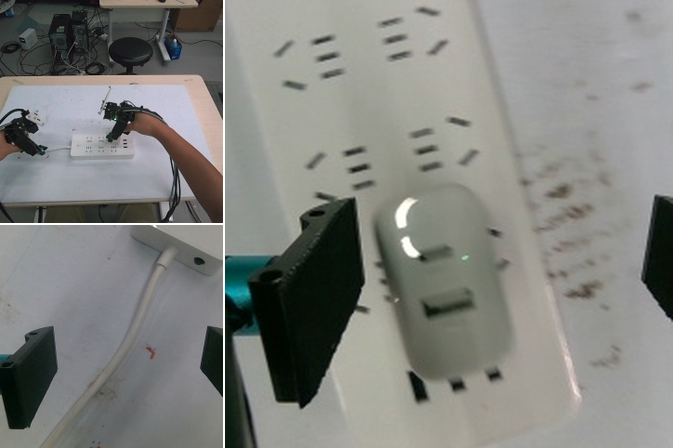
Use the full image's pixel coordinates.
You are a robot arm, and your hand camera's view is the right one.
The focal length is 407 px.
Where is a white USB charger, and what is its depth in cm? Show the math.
Position in the image: (449, 280)
Opposite edges: (421, 191), (470, 371)
Apparent span = sqrt((470 - 421)^2 + (371 - 191)^2) = 187 px
Actual span ≈ 6.8 cm
Distance from the camera = focal length * actual span / apparent span = 407 * 6.8 / 187 = 14.8 cm
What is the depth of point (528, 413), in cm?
15.0
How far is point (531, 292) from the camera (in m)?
0.150
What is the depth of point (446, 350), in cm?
14.8
